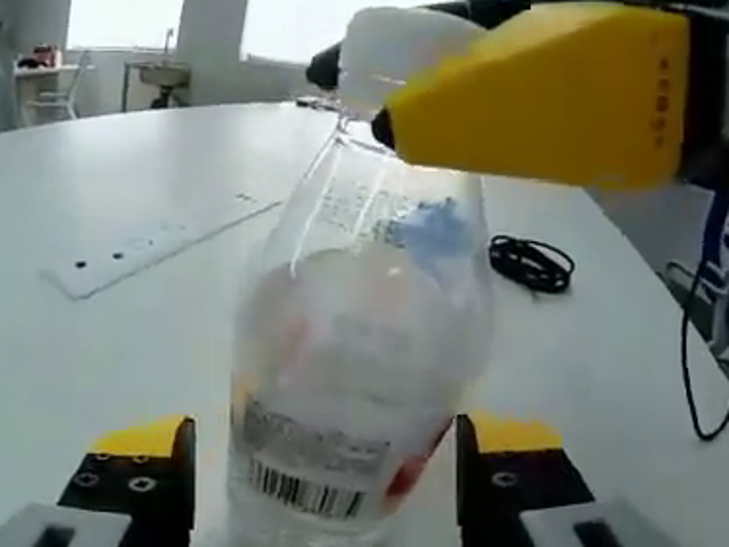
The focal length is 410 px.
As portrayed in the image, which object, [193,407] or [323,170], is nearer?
[323,170]

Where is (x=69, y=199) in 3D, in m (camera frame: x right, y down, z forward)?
(-0.315, -0.074, 0.350)

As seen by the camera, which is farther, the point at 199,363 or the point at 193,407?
the point at 199,363

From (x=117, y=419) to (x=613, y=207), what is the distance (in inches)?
103.03

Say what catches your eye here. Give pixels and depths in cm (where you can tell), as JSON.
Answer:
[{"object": "clear plastic bottle", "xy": [343, 398]}, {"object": "coiled black cable", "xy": [531, 261]}, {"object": "white power strip", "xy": [158, 244], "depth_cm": 31.9}]

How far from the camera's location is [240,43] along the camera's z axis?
8.116ft

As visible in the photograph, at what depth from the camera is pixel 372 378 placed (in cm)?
7.1

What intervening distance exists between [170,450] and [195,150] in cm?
62.1

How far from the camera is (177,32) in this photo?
2564 mm

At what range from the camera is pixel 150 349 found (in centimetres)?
21.2

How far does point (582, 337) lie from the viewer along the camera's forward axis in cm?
34.0

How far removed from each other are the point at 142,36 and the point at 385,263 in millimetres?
3811

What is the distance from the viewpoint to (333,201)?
0.069 metres

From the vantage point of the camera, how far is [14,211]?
11.73 inches

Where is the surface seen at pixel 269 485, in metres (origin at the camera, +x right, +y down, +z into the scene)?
(-0.021, 0.051, 0.086)

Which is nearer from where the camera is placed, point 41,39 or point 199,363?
point 199,363

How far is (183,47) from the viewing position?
259.7 centimetres

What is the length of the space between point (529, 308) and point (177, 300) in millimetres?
308
